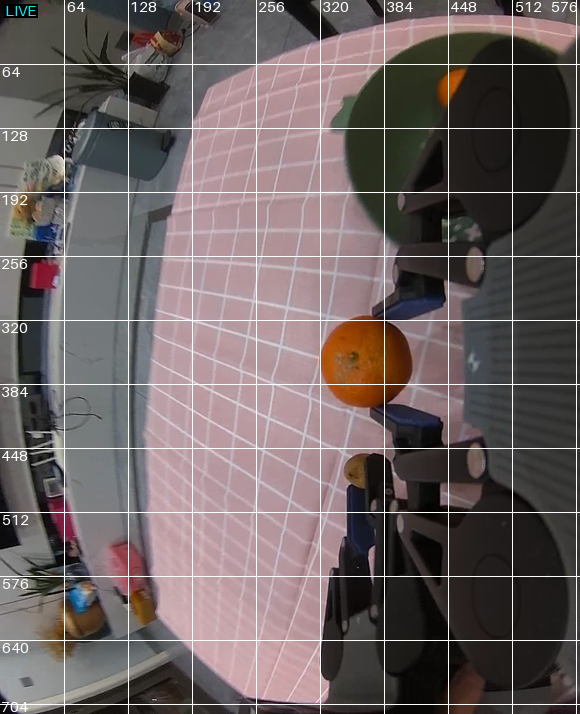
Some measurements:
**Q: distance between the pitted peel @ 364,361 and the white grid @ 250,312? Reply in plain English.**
Taking depth into account, the pitted peel @ 364,361 and the white grid @ 250,312 are 9.7 inches apart.

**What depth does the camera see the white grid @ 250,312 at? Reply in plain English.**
In camera coordinates, the white grid @ 250,312 has a depth of 14.0 inches.

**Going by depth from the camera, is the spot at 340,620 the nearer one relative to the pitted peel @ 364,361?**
No

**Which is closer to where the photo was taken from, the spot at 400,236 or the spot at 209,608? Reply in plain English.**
Between the spot at 400,236 and the spot at 209,608, the one that comes first in depth is the spot at 400,236.

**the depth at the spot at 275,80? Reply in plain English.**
The camera sees the spot at 275,80 at a depth of 12.7 inches.

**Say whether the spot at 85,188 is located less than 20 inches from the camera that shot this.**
No

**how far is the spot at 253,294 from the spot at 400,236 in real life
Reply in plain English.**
The estimated distance from the spot at 253,294 to the spot at 400,236 is 7.9 inches.

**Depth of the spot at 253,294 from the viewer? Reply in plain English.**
The estimated depth of the spot at 253,294 from the camera is 13.8 inches.

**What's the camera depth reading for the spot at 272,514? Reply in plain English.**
From where the picture was taken, the spot at 272,514 is about 13.8 inches away.

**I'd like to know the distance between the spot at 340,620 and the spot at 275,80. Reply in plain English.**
The real-world distance between the spot at 340,620 and the spot at 275,80 is approximately 21.8 inches.

